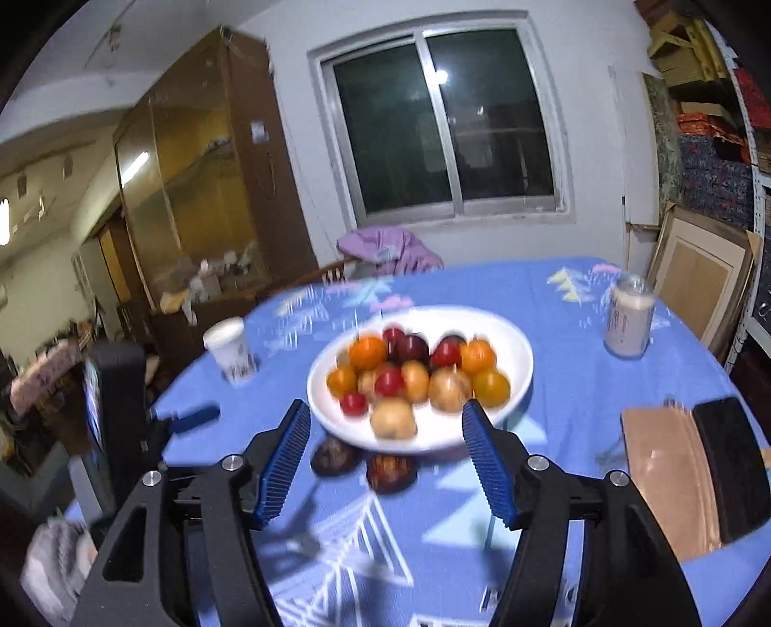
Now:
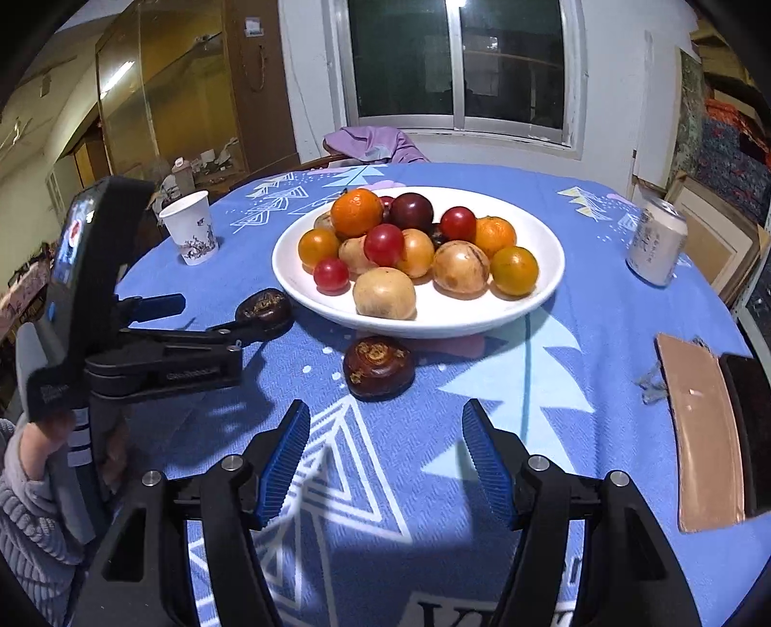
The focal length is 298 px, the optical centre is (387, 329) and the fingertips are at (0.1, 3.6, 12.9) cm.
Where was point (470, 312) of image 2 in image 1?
[456, 427]
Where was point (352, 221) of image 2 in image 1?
[366, 359]
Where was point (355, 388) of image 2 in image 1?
[374, 488]
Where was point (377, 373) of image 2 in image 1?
[389, 477]
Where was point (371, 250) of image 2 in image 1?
[380, 390]
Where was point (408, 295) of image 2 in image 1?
[409, 422]
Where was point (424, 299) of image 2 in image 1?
[422, 419]
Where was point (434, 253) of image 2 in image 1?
[429, 383]
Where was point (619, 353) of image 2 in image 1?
[583, 436]
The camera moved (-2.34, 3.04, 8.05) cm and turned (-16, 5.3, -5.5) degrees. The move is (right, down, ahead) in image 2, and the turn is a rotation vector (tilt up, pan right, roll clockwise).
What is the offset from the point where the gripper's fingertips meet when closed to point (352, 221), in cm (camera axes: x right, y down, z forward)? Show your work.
In image 1: (366, 359)
Lens distortion: too large to triangulate
Depth by eye ≈ 22.9 cm
Right of the camera ≈ -2.8 cm
Down from the camera ≈ -8.8 cm
From the fingertips = (right, down, depth) - fingertips = (-2.8, -8.8, 22.9) - (0.1, 3.6, 12.9) = (-2.9, -12.4, 10.0) cm
Between the fingers? no
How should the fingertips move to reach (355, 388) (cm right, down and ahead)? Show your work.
In image 1: (374, 488)
Lens distortion: too large to triangulate
Depth by eye ≈ 16.6 cm
Right of the camera = (x - centre x) * depth / focal length = (355 - 387) * 16.6 / 298 = -1.8 cm
Down from the camera = (y - centre y) * depth / focal length = (388 - 329) * 16.6 / 298 = 3.3 cm
From the fingertips = (right, down, depth) - fingertips = (-1.8, 3.3, 16.6) - (0.1, 3.6, 12.9) = (-1.9, -0.3, 3.7) cm
Between the fingers? no
